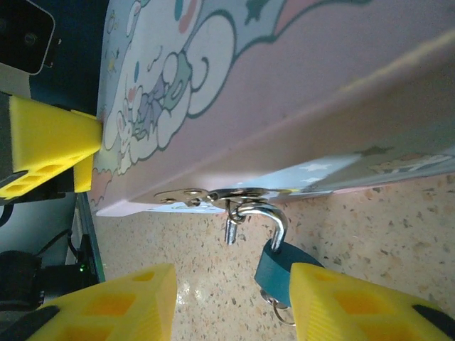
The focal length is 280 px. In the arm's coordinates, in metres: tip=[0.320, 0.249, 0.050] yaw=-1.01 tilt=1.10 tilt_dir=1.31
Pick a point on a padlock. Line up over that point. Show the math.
Padlock: at (279, 273)
Going straight down, the gripper lands at: (273, 272)
Offset right in the picture ≈ 0.001 m
Offset up in the picture ≈ 0.000 m
Picture right, in the arm's axes = (cos(yaw), sin(yaw)) = (cos(-1.01), sin(-1.01)) = (0.532, -0.847)
Picture up, in the arm's axes = (-sin(yaw), cos(yaw)) = (0.847, 0.532)
Move = offset right × picture right + offset up × picture up = 0.001 × (0.532, -0.847) + 0.000 × (0.847, 0.532) = (0.001, -0.001) m
Target = tip + move = (0.320, 0.249) + (0.001, -0.001) = (0.321, 0.248) m
Distance to move = √(0.001² + (-0.001)²) = 0.001 m
Lined up already (within 0.02 m)? 0.001 < 0.02, so yes
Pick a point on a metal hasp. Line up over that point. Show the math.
Metal hasp: at (214, 194)
Going straight down, the gripper lands at: (273, 272)
Offset right in the picture ≈ 0.010 m, ignoring height (the point only appears left of the landing spot because of the viewpoint)
Offset up in the picture ≈ 0.026 m
Picture right, in the arm's axes = (cos(yaw), sin(yaw)) = (cos(-1.01), sin(-1.01)) = (0.532, -0.847)
Picture up, in the arm's axes = (-sin(yaw), cos(yaw)) = (0.847, 0.532)
Move = offset right × picture right + offset up × picture up = 0.010 × (0.532, -0.847) + 0.026 × (0.847, 0.532) = (0.027, 0.005) m
Target = tip + move = (0.320, 0.249) + (0.027, 0.005) = (0.347, 0.254) m
Distance to move = √(0.027² + 0.005²) = 0.027 m
Lined up already (within 0.02 m)? 0.027 ≥ 0.02, so no
